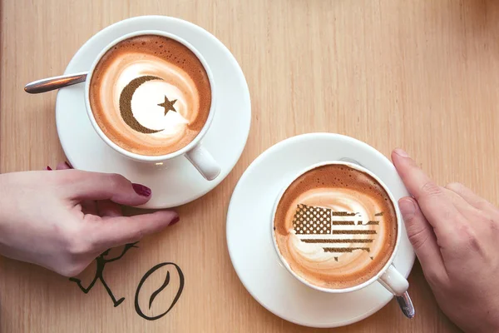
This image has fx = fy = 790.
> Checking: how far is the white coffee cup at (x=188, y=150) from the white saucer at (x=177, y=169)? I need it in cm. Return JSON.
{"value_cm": 4.8}
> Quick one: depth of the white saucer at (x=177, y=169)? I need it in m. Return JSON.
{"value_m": 0.618}
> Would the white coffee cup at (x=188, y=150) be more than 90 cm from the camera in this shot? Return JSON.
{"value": false}
